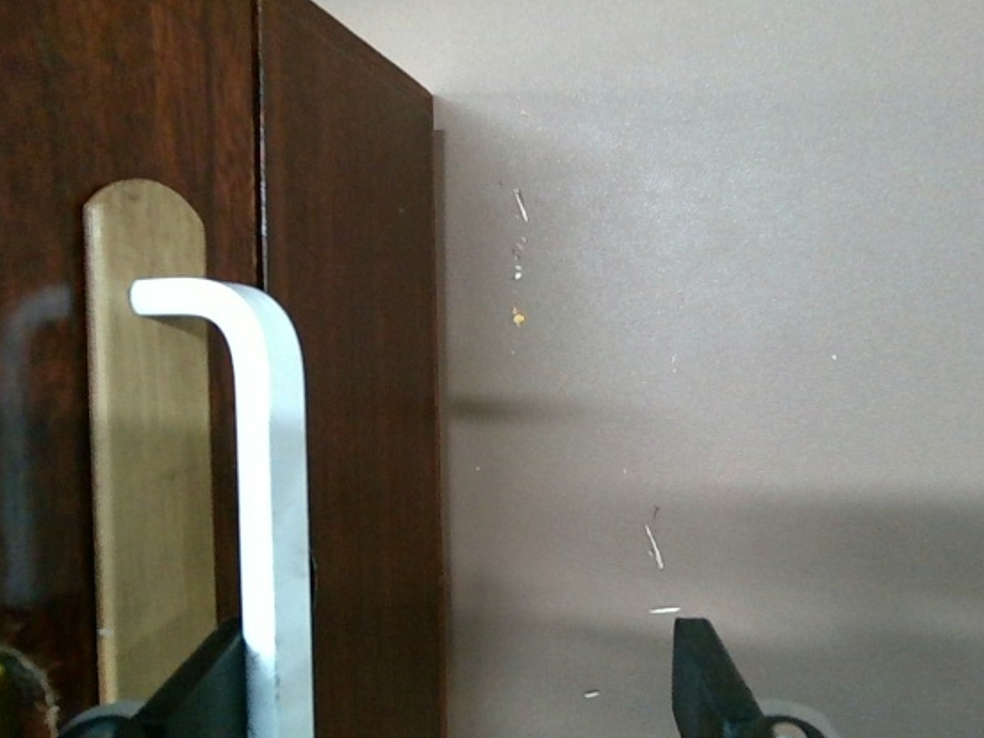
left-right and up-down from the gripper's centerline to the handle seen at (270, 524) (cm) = 3.7 left and 3.5 up
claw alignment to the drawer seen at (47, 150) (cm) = 7.7 left and 10.6 up
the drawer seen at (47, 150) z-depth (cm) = 12.7
